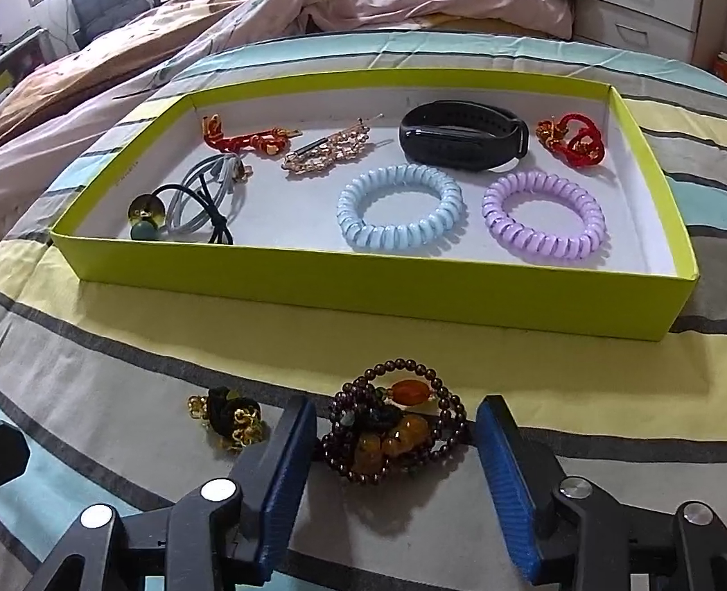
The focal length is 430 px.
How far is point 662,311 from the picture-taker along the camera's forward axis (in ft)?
0.37

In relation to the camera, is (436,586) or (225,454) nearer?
(436,586)

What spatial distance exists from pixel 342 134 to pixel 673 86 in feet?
0.92

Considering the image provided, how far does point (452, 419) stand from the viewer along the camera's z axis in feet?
0.39

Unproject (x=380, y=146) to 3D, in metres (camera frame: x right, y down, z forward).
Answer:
(0.009, -0.081, 0.222)

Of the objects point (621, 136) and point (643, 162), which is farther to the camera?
point (621, 136)

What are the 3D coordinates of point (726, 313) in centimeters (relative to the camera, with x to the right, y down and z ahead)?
(14.4, 0.7, 12.4)

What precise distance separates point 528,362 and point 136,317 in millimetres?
163

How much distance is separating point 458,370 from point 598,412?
0.05m

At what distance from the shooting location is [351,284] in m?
0.14

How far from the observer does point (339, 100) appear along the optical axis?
24.4 cm

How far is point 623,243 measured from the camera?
15.5 cm

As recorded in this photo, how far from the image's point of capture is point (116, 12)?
5.848ft

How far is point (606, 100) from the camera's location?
0.19 m

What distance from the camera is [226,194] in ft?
0.71

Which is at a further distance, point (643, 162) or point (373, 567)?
point (643, 162)

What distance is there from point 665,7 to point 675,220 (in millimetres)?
1138
